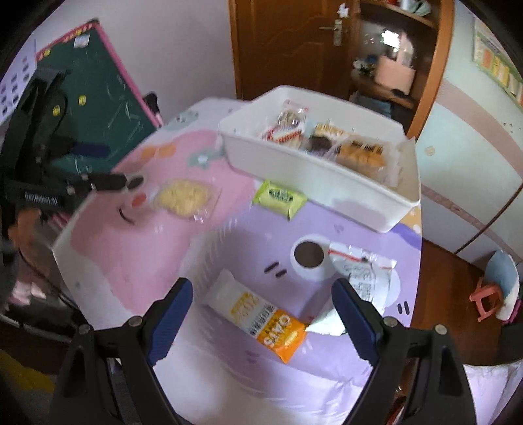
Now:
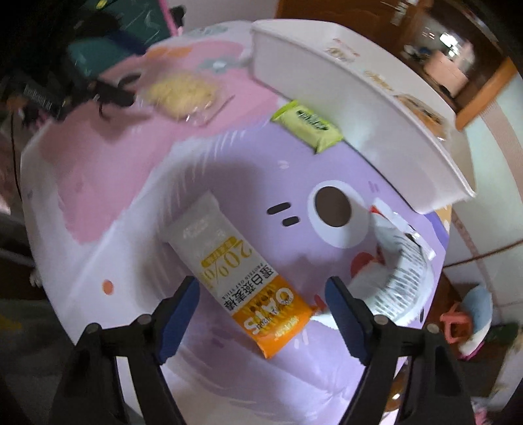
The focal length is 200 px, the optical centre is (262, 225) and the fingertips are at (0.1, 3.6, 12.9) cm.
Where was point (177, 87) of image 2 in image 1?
[180, 194]
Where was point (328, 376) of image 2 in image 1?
[335, 370]
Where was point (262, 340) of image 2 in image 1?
[278, 350]
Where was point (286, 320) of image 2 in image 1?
[289, 334]
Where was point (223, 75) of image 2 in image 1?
[208, 170]
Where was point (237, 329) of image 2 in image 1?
[261, 347]
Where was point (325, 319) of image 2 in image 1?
[317, 329]
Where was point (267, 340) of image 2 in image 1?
[281, 349]
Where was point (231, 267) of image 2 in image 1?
[249, 310]
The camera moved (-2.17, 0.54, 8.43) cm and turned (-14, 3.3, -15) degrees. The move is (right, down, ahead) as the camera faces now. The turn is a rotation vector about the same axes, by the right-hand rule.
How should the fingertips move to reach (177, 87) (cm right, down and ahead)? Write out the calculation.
Match in image 1: (180, 194)
Lens distortion: too large to triangulate
Depth by eye ≈ 17.1 cm
Right of the camera ≈ -9.5 cm
Down from the camera ≈ -15.6 cm
From the fingertips = (right, down, depth) - fingertips = (-9.5, -15.6, 17.1) - (0.1, 3.6, 12.9) = (-9.6, -19.2, 4.2) cm
Is that point where the fingertips would close? no
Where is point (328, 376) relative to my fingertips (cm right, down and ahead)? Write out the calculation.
Match in image 1: (335, 370)
Lens distortion: too large to triangulate
Depth by eye ≈ 12.3 cm
Right of the camera ≈ 5.4 cm
Down from the camera ≈ 12.5 cm
From the fingertips = (right, down, depth) - fingertips = (5.4, 12.5, 12.3) - (0.1, 3.6, 12.9) = (5.3, 8.9, -0.6) cm
Is that point where the fingertips would close? no
